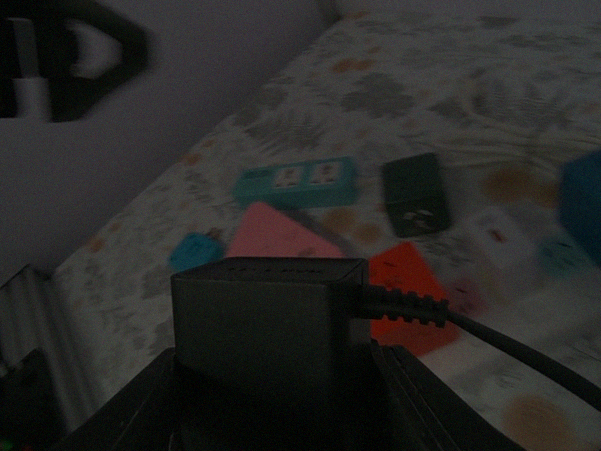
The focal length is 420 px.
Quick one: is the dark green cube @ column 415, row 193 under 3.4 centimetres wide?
no
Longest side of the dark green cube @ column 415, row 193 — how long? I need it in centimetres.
8
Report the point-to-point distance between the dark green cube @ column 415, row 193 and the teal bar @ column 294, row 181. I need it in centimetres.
16
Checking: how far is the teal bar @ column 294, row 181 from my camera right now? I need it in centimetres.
49
